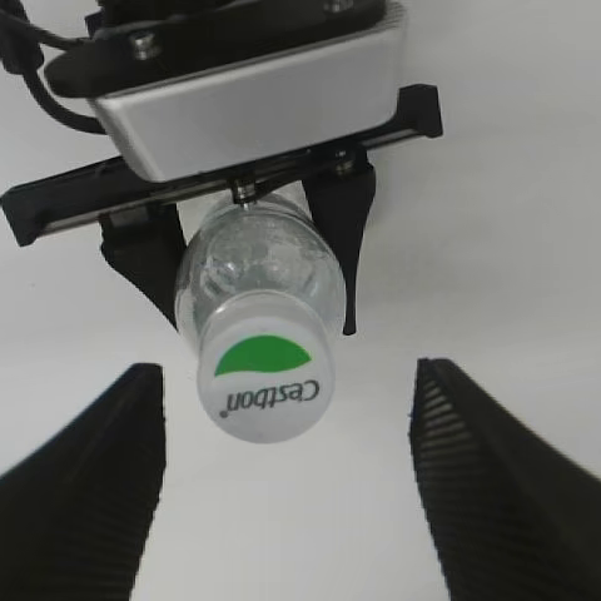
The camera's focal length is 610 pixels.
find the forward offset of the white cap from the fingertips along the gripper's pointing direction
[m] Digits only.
0.017
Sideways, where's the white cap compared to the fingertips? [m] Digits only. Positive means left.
+0.006
